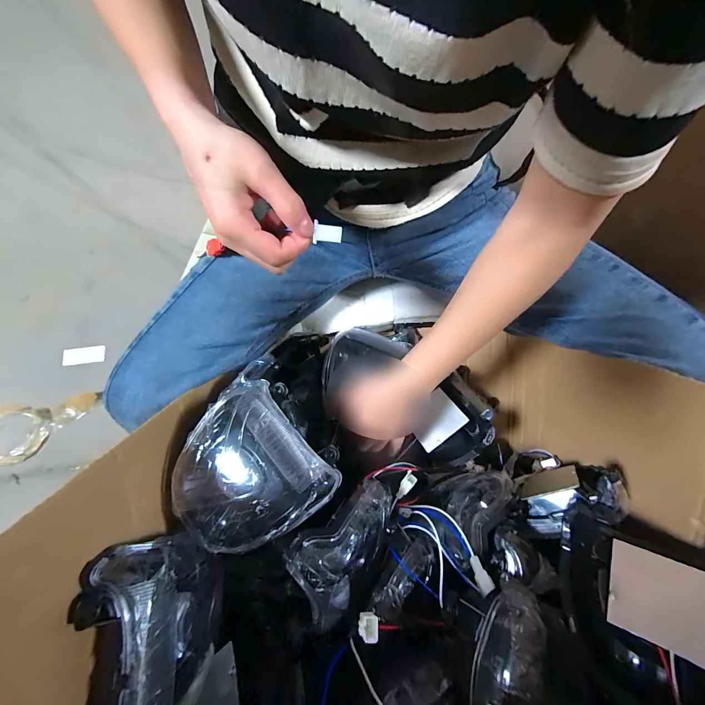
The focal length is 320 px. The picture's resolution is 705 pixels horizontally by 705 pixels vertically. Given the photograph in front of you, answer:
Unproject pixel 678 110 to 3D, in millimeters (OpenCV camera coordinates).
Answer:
(166, -123, 162)

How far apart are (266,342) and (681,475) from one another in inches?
17.92

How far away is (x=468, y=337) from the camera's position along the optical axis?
281mm

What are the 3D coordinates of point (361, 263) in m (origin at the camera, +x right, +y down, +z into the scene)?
(0.012, -0.121, 0.432)

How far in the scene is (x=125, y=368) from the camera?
336 millimetres

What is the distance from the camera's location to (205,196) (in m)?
0.20

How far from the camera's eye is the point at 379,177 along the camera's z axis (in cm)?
29.7

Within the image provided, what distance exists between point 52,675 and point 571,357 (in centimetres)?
54.3

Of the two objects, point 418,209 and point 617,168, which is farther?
point 418,209

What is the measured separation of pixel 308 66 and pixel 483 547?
402mm

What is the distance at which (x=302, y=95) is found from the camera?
214 millimetres

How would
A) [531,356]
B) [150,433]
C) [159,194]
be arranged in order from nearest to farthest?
[150,433], [531,356], [159,194]

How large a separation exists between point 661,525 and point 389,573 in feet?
0.94

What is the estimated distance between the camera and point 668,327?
0.31 metres

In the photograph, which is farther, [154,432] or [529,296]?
[154,432]

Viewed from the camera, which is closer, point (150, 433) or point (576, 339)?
point (150, 433)

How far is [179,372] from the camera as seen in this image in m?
0.35

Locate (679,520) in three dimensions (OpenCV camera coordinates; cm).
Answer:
(31.3, 16.0, 30.4)

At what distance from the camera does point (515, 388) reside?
0.52m

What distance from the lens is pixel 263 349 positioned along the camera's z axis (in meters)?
0.41

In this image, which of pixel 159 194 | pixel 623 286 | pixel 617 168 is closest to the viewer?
pixel 617 168

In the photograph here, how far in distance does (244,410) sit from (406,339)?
0.29m

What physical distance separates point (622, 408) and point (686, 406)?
0.07 meters
